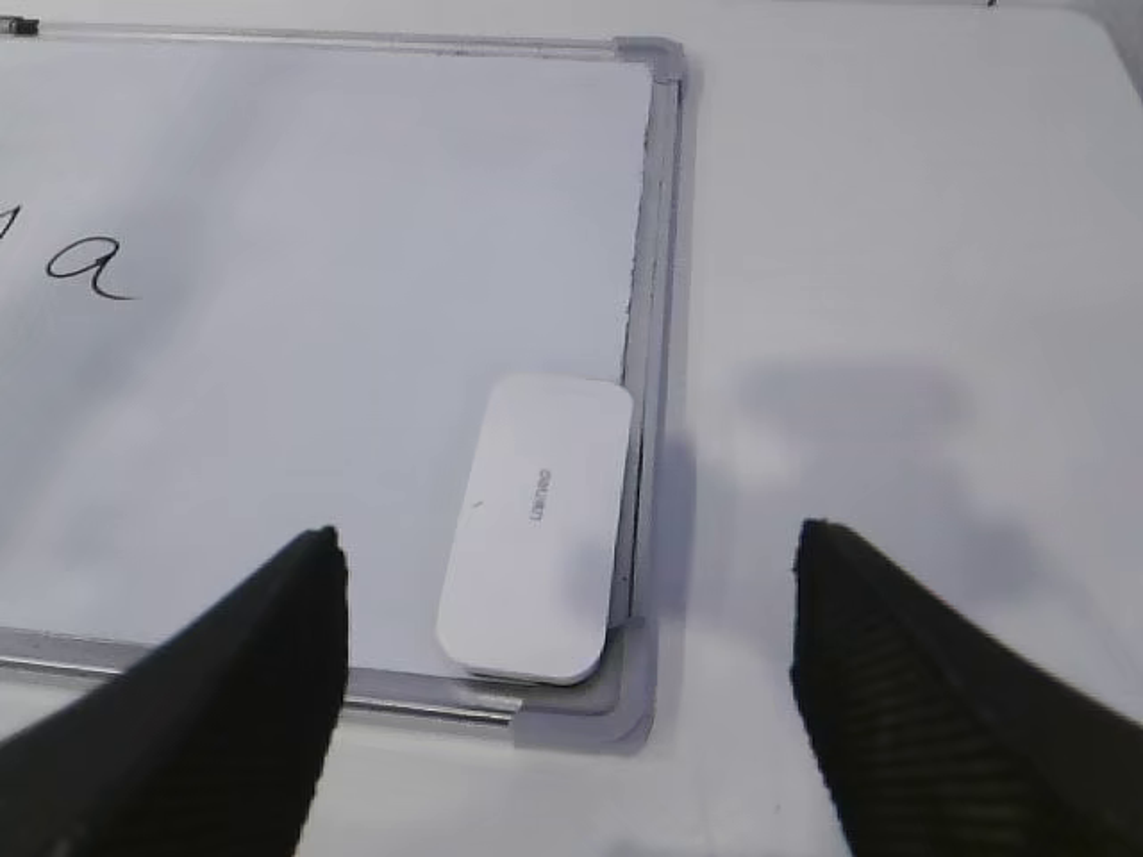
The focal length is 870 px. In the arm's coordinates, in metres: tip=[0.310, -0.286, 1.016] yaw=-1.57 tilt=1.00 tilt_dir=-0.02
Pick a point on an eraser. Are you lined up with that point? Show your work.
Eraser: pixel (538, 525)
Going straight down, the gripper lands at: (531, 815)
Error right in the image ~ 0.001 m
Error up in the image ~ 0.093 m
Image right, in the arm's axes = (cos(yaw), sin(yaw)) = (cos(-1.57), sin(-1.57)) = (0.001, -1.000)
Image up, in the arm's axes = (-sin(yaw), cos(yaw)) = (1.000, 0.001)
Move = error right * image right + error up * image up = 0.001 * (0.001, -1.000) + 0.093 * (1.000, 0.001) = (0.093, -0.001) m
Target = tip + move = (0.310, -0.286) + (0.093, -0.001) = (0.403, -0.287) m
Length of the move = sqrt(0.093**2 + (-0.001)**2) = 0.093 m
Lined up (within 0.02 m)? 0.093 >= 0.02, so no
